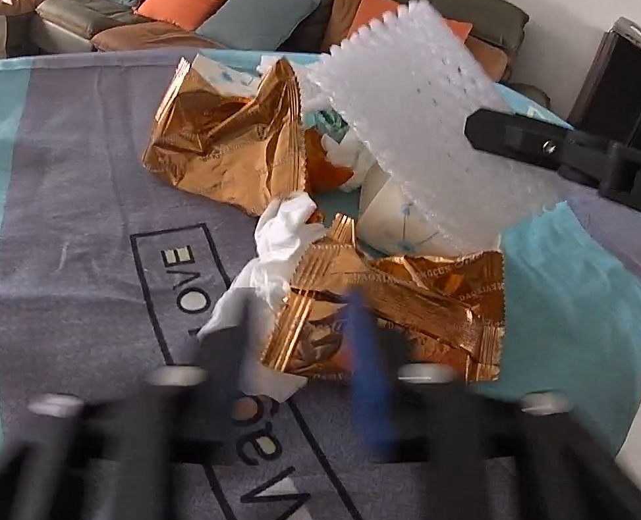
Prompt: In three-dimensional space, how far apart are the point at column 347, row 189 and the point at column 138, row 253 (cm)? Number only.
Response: 13.7

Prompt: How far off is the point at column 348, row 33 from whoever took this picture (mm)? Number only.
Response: 1194

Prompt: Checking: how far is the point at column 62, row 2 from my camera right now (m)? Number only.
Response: 1.318

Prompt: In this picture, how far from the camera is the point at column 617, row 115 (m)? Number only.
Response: 1.014

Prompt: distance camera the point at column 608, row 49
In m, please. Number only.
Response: 0.936

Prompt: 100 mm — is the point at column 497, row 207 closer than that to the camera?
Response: no

